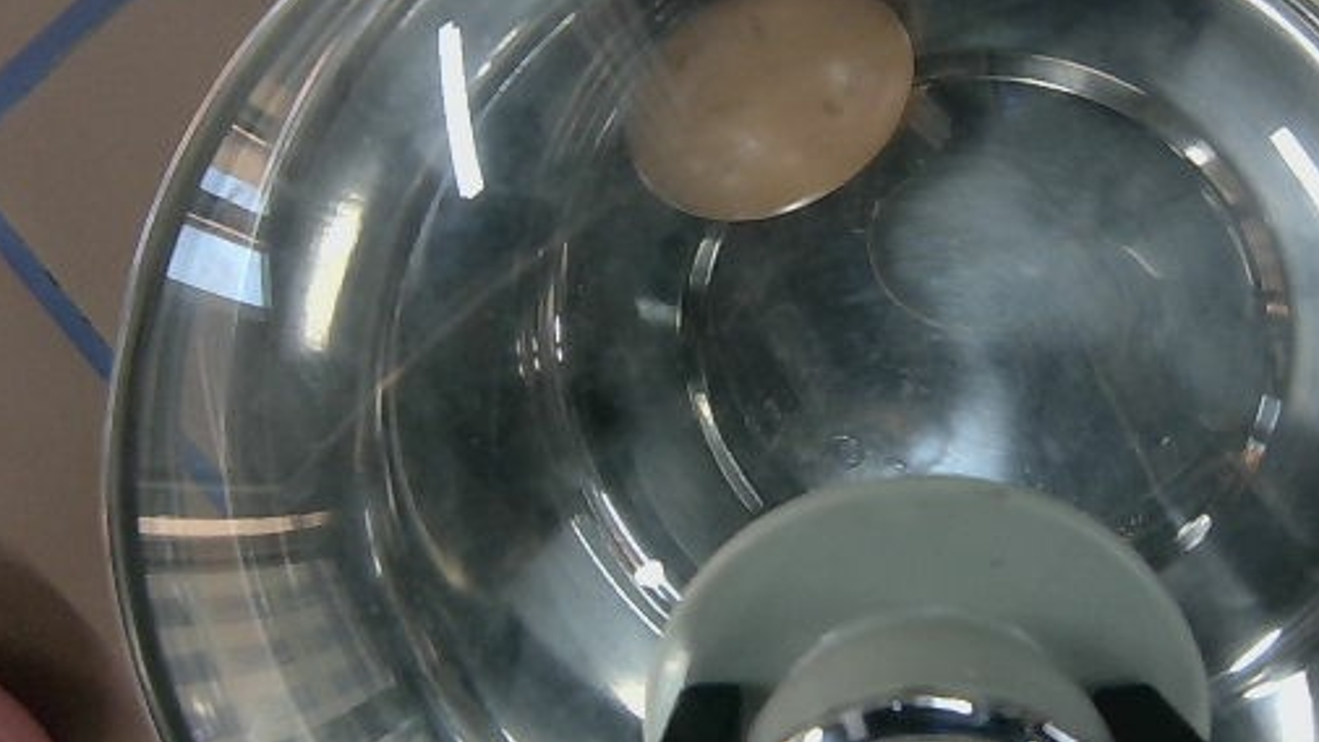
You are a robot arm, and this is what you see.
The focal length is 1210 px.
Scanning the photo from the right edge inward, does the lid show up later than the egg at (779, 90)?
No

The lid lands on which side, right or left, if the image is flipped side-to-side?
Left

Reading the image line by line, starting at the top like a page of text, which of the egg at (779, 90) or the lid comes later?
The lid

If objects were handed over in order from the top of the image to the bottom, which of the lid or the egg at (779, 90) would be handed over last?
The lid

